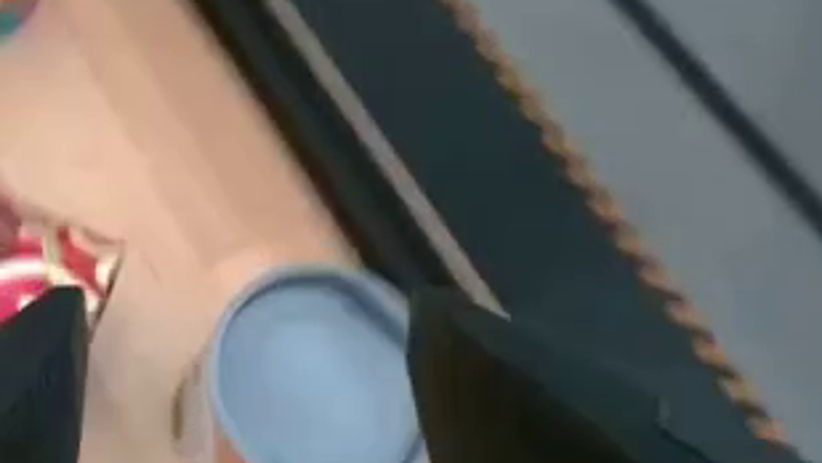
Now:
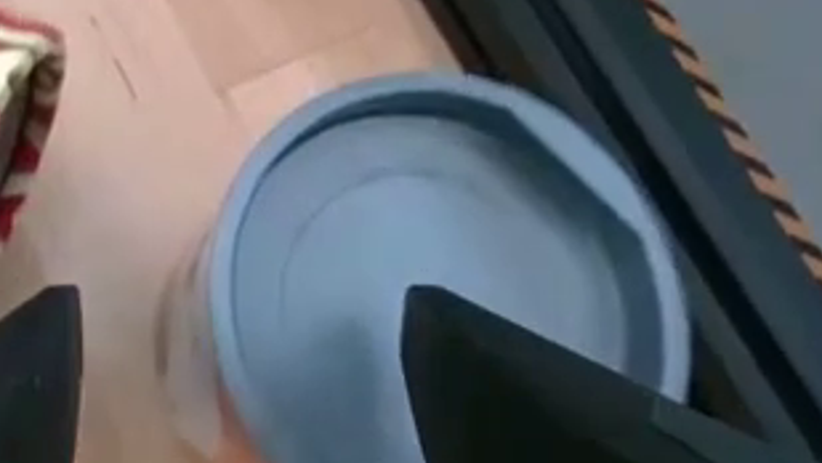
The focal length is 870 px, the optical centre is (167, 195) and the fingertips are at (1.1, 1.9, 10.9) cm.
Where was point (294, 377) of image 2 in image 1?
[258, 418]
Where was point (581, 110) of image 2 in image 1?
[410, 282]
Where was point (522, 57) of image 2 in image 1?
[376, 248]
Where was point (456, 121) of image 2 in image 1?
[337, 289]
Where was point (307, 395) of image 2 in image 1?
[263, 427]
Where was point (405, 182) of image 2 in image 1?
[310, 321]
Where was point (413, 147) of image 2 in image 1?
[315, 302]
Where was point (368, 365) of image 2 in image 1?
[293, 414]
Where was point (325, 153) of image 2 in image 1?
[269, 311]
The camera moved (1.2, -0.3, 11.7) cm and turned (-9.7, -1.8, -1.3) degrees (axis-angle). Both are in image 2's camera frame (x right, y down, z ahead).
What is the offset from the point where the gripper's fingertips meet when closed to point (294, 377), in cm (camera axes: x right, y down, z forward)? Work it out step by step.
Match in image 1: (258, 418)
Lens distortion: small
Without the rotation = (258, 418) rotated by (9.7, 1.8, 1.3) degrees = (279, 269)
Parallax in y = 269 - 377 = -108 px
Pixels from centre = 269 - 195 = 74 px
Depth = (focal length * move down - pixels from centre * move ahead) / parallax = (870 * (-0.3) - 74 * 11.7) / (-108) = (-261 - 865.8) / (-108) = -1126.8 / (-108) = 10.4 cm
Right of the camera = (x - centre x) * depth / focal length = (294 - 167) * 10.4 / 870 = 1.5 cm
Down from the camera = (y - centre y) * depth / focal length = (377 - 195) * 10.4 / 870 = 2.2 cm
From the fingertips = (right, down, depth) - fingertips = (1.5, 2.2, 10.4) - (1.1, 1.9, 10.9) = (0.4, 0.3, -0.5) cm
Between the fingers? yes
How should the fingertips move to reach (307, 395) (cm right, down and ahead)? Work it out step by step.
Match in image 1: (263, 427)
Lens distortion: small
Without the rotation = (263, 427) rotated by (9.7, 1.8, 1.3) degrees = (284, 278)
Parallax in y = 278 - 395 = -117 px
Pixels from centre = 278 - 195 = 83 px
Depth = (focal length * move down - pixels from centre * move ahead) / parallax = (870 * (-0.3) - 83 * 11.7) / (-117) = (-261 - 971.1) / (-117) = -1232.1 / (-117) = 10.5 cm
Right of the camera = (x - centre x) * depth / focal length = (307 - 167) * 10.5 / 870 = 1.7 cm
Down from the camera = (y - centre y) * depth / focal length = (395 - 195) * 10.5 / 870 = 2.4 cm
From the fingertips = (right, down, depth) - fingertips = (1.7, 2.4, 10.5) - (1.1, 1.9, 10.9) = (0.6, 0.5, -0.4) cm
Between the fingers? yes
